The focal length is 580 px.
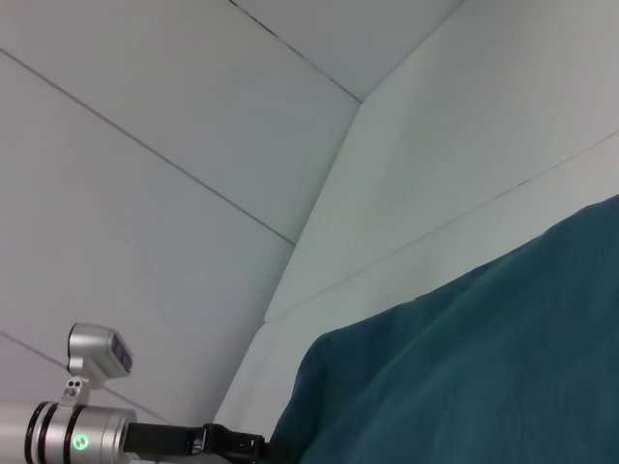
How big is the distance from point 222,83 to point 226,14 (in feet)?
0.50

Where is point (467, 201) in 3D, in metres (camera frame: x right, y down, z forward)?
(0.161, -0.036, 0.622)

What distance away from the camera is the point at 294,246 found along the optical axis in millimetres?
1186

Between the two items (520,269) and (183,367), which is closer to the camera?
(520,269)

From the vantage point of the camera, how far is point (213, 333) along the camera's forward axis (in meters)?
1.06

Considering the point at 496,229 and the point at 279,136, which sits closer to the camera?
the point at 496,229

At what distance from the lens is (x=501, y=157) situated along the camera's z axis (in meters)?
0.62

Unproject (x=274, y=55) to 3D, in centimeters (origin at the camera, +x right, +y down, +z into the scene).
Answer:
(-8.8, -38.4, 125.4)

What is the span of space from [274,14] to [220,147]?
31.2 centimetres

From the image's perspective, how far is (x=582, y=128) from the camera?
20.25 inches

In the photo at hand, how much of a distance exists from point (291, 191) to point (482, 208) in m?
0.66

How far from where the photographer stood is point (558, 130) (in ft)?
1.80

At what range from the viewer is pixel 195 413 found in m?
1.02

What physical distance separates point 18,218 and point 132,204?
0.590 ft

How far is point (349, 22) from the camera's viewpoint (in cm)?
120.0

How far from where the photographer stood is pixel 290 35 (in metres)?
1.25
